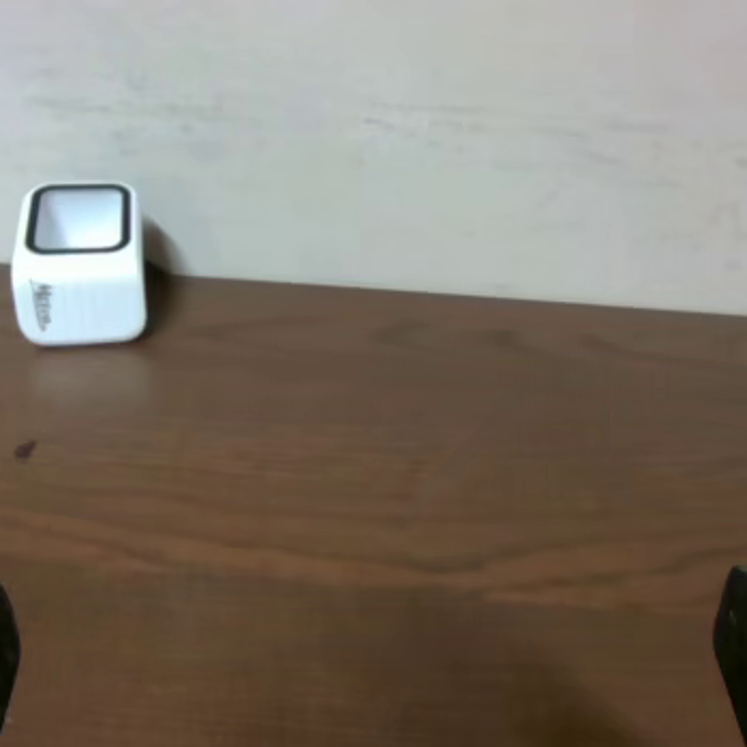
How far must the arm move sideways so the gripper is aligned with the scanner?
7.4 inches to the left.
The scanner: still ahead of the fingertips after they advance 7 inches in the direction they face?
Yep.
